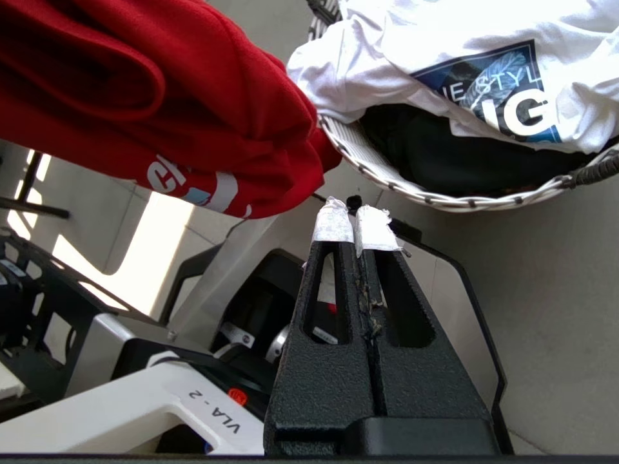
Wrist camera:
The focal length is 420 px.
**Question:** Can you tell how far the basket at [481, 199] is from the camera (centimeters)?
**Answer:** 41.1 cm

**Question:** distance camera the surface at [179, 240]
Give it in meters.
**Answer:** 1.042 m

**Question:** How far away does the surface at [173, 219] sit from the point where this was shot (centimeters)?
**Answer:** 105.1 cm

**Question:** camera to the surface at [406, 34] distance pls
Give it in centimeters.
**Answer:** 44.0 cm

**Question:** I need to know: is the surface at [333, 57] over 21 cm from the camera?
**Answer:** yes

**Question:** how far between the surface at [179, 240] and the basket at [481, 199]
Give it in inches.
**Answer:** 31.6 in

